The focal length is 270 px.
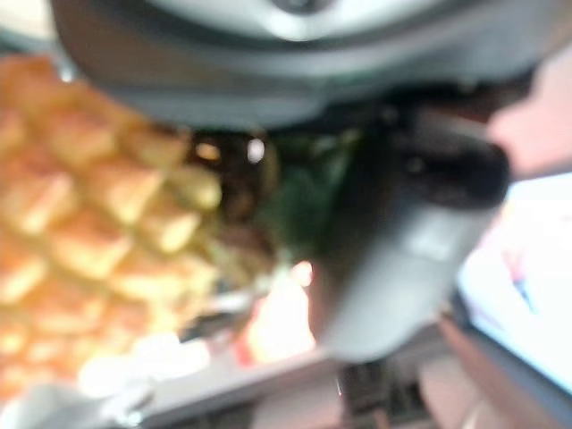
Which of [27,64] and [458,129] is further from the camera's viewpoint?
[27,64]

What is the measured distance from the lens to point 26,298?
71 millimetres

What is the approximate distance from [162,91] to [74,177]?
38mm

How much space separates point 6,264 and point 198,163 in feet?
0.17

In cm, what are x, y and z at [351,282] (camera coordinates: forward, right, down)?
(7.0, 1.3, 1.5)

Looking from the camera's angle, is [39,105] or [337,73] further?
[39,105]

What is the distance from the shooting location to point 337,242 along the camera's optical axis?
0.07 metres

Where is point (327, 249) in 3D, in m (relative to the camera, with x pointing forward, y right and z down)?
(0.080, 0.008, 0.007)

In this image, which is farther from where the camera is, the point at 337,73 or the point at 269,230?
the point at 269,230

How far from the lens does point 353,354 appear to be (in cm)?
9.4

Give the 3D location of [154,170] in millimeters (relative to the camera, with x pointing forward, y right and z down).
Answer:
(79, -43, -16)

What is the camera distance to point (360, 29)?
0.05 metres

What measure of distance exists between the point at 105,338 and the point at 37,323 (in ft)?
0.06

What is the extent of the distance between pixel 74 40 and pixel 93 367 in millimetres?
96

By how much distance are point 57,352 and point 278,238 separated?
0.08m

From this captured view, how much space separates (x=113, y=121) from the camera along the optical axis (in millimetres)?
82

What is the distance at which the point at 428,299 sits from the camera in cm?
6.8

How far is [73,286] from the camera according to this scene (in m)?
0.08

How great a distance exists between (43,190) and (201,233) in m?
0.04

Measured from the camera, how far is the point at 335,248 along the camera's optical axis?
74mm

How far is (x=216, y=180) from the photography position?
0.282 feet
